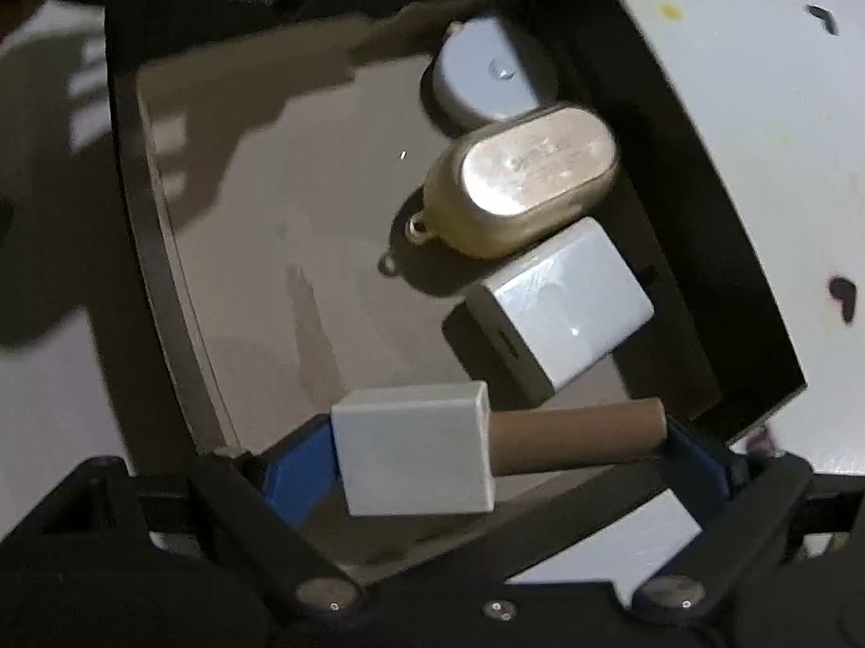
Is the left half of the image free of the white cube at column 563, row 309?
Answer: yes
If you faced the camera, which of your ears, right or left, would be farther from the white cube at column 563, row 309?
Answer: right
